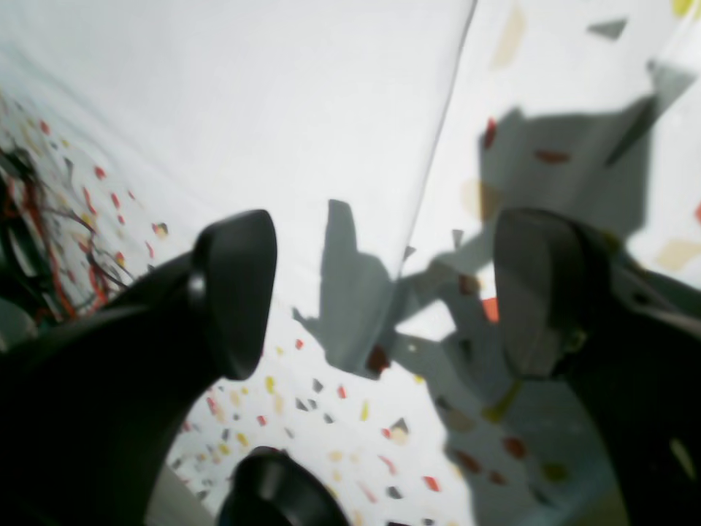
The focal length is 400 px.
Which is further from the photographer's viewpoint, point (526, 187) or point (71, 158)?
point (71, 158)

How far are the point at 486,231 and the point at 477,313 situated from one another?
0.028m

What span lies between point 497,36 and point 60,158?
31.4cm

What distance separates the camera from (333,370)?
0.189m

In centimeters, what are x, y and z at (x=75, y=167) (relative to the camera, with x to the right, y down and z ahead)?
(-18.5, -6.5, 29.2)

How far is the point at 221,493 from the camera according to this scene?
342 mm

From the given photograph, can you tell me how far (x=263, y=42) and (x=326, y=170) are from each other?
5.0 centimetres

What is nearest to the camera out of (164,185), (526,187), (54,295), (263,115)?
(526,187)

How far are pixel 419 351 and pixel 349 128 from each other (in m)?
0.085

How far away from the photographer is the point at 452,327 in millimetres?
136

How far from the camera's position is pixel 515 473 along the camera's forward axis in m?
0.136

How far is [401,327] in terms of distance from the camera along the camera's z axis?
6.01 inches

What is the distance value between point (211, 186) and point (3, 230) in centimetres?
32.5

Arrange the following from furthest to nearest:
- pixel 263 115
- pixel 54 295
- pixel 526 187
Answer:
pixel 54 295
pixel 263 115
pixel 526 187

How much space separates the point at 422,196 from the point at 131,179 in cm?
19.3

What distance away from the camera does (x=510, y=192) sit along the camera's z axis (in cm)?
11.2

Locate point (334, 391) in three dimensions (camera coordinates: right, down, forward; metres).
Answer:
(-0.007, 0.062, 0.193)

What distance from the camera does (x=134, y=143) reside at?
0.231 metres

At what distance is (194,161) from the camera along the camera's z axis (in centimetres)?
20.2

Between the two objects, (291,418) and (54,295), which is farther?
(54,295)

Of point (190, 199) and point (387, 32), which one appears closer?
point (387, 32)

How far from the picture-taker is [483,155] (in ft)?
0.373

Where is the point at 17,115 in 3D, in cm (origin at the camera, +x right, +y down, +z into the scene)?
(-24.8, -11.0, 32.6)
